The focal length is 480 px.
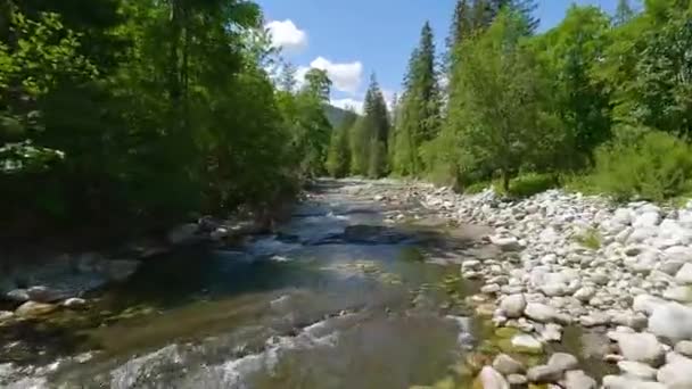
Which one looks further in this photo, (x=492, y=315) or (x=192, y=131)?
(x=192, y=131)

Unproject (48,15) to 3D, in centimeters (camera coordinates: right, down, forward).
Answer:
(-558, -336, 907)

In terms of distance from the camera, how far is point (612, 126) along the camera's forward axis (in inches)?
669

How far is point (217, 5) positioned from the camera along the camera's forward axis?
50.4ft

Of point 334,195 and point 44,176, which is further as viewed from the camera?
point 334,195

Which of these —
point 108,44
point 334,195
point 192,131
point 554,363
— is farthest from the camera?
point 334,195

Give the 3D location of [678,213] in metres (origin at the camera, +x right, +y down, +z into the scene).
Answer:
(6.40, 0.36, 9.31)

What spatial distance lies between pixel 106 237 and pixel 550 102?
16.9 metres

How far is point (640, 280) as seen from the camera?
7234 mm

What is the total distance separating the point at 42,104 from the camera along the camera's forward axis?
8500 mm

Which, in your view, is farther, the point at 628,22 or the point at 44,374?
the point at 628,22

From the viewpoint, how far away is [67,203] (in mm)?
9977

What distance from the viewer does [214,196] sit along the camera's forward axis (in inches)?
639

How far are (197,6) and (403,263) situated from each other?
10.3 metres

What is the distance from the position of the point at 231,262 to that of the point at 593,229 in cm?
810

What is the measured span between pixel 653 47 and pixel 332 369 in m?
14.9

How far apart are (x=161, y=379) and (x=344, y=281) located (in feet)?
14.5

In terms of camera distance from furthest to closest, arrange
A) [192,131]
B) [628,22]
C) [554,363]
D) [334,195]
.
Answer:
[334,195] → [628,22] → [192,131] → [554,363]

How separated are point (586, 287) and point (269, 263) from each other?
20.8 feet

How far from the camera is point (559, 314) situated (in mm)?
6484

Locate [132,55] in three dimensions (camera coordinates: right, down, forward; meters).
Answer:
(-5.34, -3.49, 12.12)

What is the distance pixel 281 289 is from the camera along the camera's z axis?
335 inches

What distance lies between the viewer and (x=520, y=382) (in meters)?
4.91
